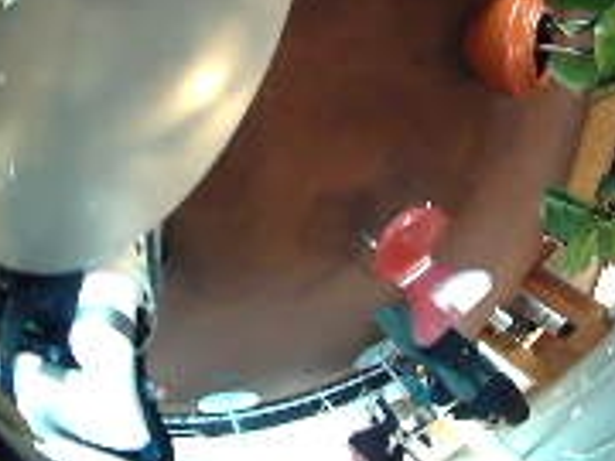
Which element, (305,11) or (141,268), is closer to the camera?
(141,268)

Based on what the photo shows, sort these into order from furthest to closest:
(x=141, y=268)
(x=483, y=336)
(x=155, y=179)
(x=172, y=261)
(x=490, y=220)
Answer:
(x=483, y=336) → (x=490, y=220) → (x=172, y=261) → (x=141, y=268) → (x=155, y=179)

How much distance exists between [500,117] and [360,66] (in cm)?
152.4

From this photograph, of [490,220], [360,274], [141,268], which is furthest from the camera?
[490,220]

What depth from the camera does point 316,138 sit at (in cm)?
117.8

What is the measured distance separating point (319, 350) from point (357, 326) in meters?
0.406

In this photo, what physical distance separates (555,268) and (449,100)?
706.8cm

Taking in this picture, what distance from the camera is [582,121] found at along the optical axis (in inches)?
108.28

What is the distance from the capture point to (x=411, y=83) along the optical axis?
116.3 centimetres

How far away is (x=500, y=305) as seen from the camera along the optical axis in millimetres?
5185

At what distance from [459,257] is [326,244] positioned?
184.3 centimetres

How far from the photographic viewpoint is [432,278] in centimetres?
127.4

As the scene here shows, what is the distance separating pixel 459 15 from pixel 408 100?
67.1 cm

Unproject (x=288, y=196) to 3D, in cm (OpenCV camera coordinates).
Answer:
(-9.7, -16.8, 132.7)

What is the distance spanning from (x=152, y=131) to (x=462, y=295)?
132.8 cm

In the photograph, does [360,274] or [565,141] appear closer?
[360,274]

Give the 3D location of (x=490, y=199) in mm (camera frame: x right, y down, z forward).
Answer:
(1861, -182, 2279)

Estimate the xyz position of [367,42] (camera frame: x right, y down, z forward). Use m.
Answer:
(0.267, -0.857, 0.948)

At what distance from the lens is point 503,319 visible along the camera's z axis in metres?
5.177

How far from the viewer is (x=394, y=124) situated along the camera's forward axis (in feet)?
4.241

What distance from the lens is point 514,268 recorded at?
13.699ft

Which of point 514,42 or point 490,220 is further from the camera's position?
point 490,220

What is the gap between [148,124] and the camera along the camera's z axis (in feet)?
0.885
